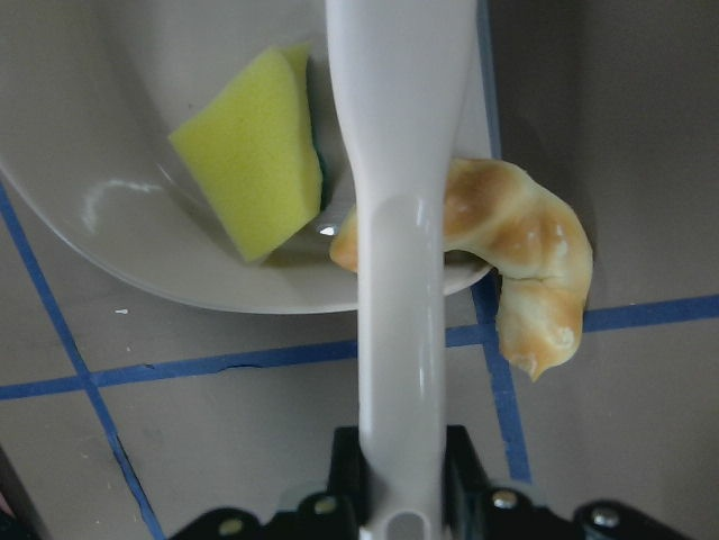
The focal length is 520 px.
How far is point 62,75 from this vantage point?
21.3cm

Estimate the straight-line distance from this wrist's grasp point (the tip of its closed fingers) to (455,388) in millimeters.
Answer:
92

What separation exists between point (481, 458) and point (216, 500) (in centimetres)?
16.7

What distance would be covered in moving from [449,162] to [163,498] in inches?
12.07

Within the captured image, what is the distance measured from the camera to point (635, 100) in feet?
0.61

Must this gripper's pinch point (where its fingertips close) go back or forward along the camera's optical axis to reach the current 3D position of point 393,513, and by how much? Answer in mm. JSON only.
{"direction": "back", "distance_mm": 32}

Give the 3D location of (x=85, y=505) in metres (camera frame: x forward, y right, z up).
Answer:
(0.356, -0.189, -0.160)

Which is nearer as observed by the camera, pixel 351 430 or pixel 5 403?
pixel 351 430

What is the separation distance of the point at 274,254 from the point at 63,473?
0.819ft

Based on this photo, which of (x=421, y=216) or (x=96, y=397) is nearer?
(x=421, y=216)

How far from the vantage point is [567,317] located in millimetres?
197

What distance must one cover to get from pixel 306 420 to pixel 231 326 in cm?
6.3

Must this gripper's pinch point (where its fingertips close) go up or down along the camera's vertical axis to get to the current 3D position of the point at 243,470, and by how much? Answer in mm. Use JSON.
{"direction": "down", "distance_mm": 58}

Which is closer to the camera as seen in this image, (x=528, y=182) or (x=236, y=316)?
(x=528, y=182)

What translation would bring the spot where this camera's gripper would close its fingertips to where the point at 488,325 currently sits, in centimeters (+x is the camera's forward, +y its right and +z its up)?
(7.1, 4.4, 3.4)

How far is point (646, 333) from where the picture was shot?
214 mm

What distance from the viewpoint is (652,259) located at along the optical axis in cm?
20.3

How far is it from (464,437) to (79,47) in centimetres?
21.7

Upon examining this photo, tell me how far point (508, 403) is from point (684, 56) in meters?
0.15

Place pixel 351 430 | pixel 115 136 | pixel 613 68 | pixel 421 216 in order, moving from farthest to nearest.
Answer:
1. pixel 115 136
2. pixel 613 68
3. pixel 351 430
4. pixel 421 216

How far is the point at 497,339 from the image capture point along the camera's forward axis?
23.3 cm

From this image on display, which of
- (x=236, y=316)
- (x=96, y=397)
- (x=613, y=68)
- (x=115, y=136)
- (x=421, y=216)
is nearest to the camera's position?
(x=421, y=216)

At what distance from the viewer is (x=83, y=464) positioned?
341 millimetres

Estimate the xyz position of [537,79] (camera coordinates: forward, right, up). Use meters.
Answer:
(0.191, 0.065, 0.071)

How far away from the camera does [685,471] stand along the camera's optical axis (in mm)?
230

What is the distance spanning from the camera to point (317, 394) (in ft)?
0.88

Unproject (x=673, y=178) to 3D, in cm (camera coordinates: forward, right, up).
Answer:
(19.1, 11.5, 3.4)
